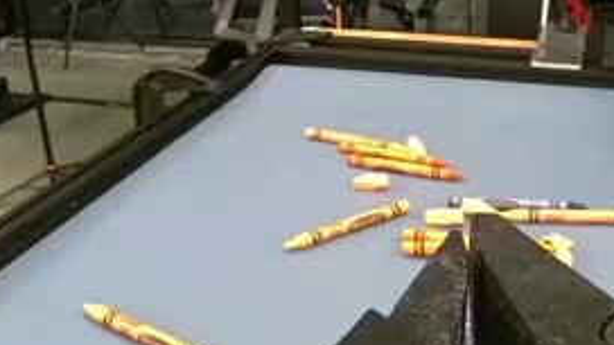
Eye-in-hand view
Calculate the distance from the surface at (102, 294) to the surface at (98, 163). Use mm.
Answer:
155
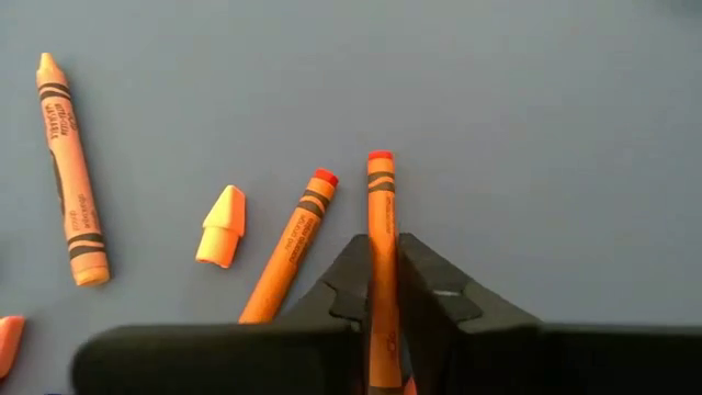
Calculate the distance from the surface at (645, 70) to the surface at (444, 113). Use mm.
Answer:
78
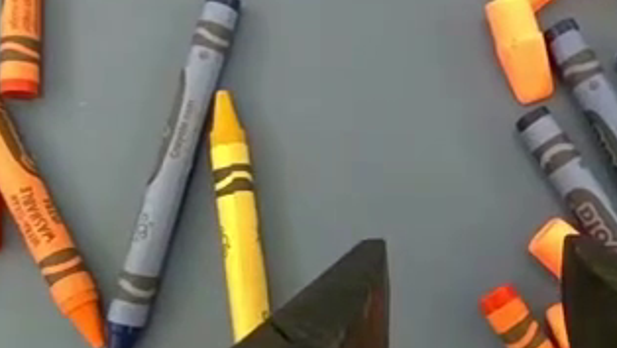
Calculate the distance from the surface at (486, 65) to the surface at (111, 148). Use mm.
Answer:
93
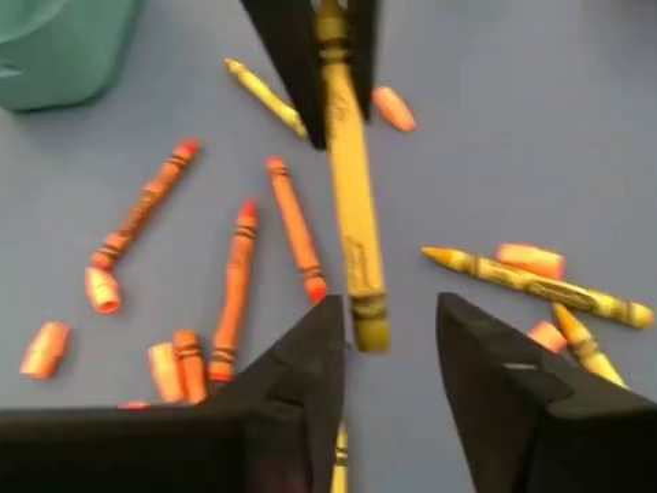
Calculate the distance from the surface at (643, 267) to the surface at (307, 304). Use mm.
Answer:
146
